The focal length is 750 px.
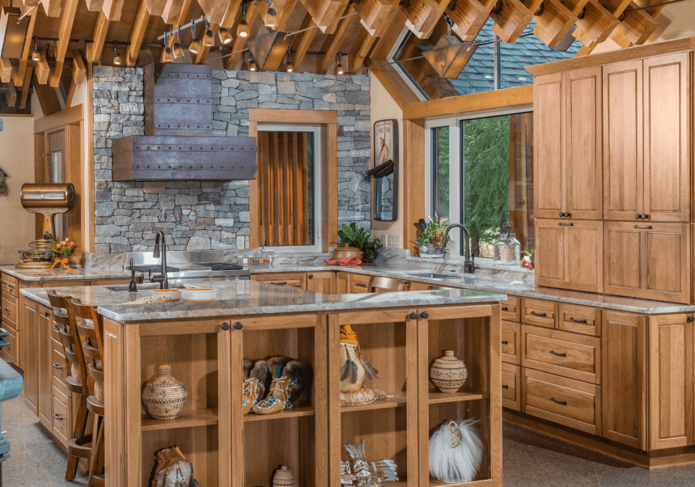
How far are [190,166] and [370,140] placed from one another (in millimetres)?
2112

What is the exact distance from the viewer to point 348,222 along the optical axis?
26.9 ft

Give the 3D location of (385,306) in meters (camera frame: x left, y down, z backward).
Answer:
(-0.18, 0.30, -3.58)

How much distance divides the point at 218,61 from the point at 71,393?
413 centimetres

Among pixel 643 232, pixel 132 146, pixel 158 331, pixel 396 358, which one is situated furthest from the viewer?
pixel 132 146

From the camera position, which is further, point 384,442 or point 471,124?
point 471,124

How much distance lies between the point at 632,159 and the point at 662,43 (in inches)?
28.2

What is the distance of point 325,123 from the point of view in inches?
320

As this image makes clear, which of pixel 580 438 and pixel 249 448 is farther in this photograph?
pixel 580 438

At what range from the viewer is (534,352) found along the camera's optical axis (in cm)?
519

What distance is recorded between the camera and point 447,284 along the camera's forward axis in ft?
19.6

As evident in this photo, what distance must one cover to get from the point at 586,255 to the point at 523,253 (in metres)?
1.24

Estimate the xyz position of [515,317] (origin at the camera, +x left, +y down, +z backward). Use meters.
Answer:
(-1.18, 0.52, -5.33)

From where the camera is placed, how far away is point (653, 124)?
15.2 feet

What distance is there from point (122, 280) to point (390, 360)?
12.3 ft

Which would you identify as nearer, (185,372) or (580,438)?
(185,372)

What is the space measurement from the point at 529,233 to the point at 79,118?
4.49 m

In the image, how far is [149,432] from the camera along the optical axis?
3.36m

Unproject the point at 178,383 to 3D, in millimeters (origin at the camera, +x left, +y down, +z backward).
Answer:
(738, 611, -3297)

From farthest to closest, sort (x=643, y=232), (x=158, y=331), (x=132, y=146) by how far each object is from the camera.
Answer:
(x=132, y=146), (x=643, y=232), (x=158, y=331)

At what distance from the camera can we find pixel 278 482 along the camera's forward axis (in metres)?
3.47

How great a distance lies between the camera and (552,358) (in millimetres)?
5059

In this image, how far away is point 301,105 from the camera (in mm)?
7945
